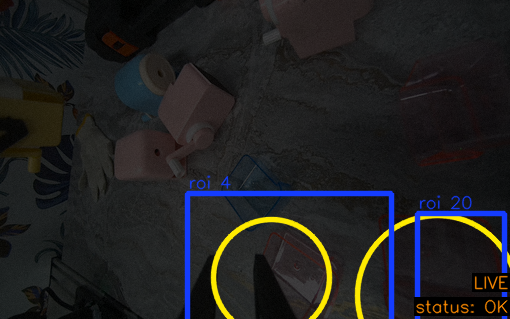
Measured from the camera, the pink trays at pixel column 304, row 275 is 7 inches away.
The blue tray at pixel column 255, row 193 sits 9 inches from the camera.
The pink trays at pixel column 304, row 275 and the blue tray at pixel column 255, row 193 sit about 3 inches from each other.
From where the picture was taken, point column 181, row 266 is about 10 inches away.
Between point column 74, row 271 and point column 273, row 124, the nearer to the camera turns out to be point column 273, row 124.
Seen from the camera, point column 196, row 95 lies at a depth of 8 inches.
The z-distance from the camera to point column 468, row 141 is 6 inches.
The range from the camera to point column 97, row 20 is 12 inches.
